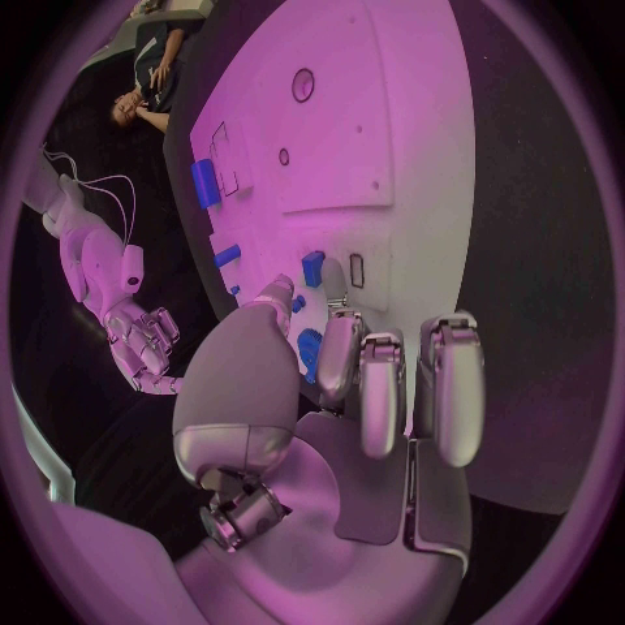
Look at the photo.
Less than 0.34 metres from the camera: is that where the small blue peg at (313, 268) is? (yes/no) yes
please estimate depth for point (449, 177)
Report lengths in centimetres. roughly 7.6 centimetres
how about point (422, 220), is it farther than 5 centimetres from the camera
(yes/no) yes
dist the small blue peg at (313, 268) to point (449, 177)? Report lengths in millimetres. roughly 115 millimetres
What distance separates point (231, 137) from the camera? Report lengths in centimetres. roughly 14.4 centimetres
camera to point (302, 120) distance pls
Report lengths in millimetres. roughly 106 millimetres
